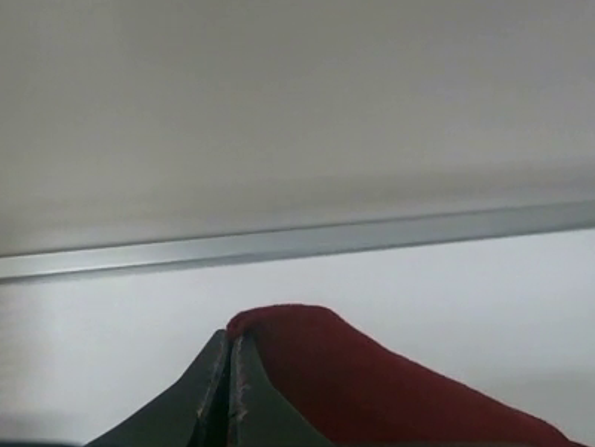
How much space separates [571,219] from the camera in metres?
0.598

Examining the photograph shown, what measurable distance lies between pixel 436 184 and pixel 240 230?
0.608ft

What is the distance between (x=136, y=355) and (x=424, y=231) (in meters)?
0.291

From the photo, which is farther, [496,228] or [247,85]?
[496,228]

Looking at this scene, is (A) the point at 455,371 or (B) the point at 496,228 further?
(B) the point at 496,228

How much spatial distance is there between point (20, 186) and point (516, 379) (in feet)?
1.392

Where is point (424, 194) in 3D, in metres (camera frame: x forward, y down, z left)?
(0.563, -0.026, -0.118)

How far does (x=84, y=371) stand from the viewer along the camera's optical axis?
0.442 m

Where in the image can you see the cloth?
[374, 391]

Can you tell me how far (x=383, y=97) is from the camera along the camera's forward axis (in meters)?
0.430

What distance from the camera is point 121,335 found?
1.517 feet

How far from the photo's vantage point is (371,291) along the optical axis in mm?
515

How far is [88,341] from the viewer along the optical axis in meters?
0.456

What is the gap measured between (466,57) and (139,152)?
0.776 feet

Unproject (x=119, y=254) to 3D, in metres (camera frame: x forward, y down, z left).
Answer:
(0.510, 0.027, 0.158)

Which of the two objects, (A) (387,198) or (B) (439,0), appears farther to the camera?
(A) (387,198)

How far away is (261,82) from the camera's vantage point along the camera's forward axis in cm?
39.3

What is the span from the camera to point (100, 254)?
0.507 m
